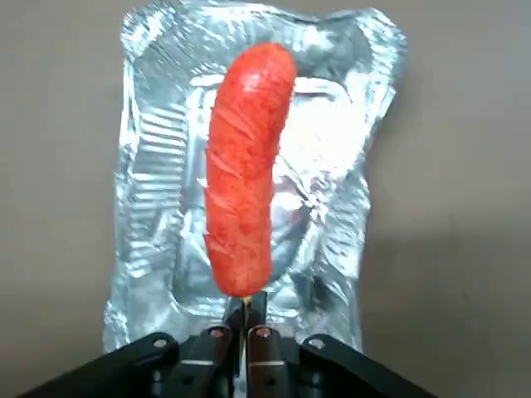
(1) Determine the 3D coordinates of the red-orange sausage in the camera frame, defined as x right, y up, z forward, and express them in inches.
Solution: [-0.3, 0.5, 4.0]
